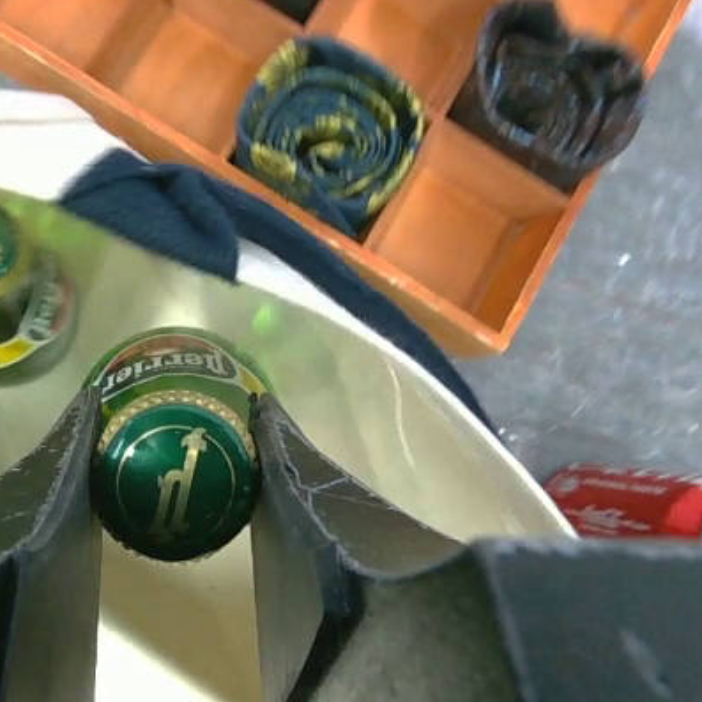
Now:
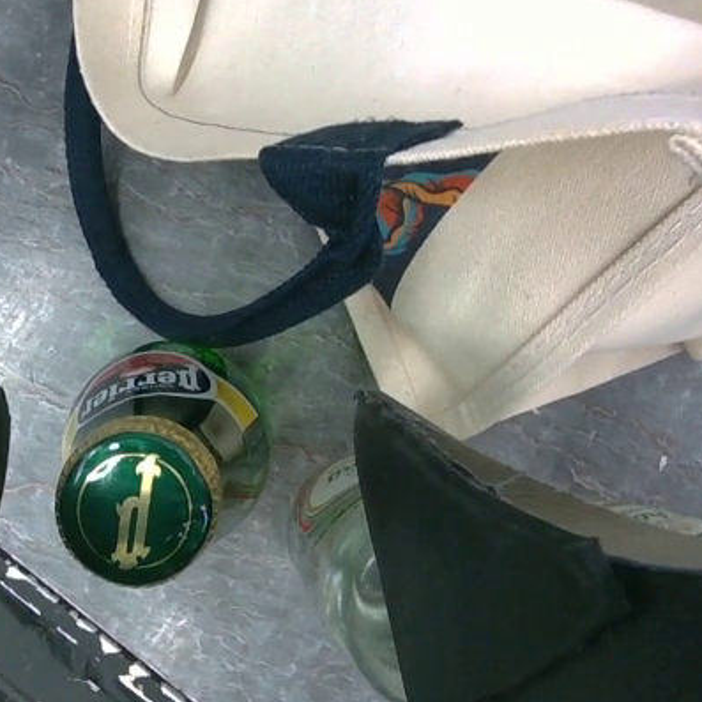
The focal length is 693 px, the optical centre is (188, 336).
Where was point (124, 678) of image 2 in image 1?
out of view
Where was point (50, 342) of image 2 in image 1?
out of view
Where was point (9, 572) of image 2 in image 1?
out of view
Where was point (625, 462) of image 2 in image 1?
out of view
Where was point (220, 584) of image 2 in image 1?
out of view
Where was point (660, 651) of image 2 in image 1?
on the gripper
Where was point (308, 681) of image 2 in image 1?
out of view
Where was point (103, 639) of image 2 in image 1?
out of view
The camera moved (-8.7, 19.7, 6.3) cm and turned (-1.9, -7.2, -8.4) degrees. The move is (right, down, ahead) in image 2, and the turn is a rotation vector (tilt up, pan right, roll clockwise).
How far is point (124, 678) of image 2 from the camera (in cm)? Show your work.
Match in image 1: out of view, so can't triangulate
Depth ≈ 28.6 cm
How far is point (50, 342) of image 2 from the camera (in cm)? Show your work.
Match in image 1: out of view, so can't triangulate
Depth ≈ 29.8 cm
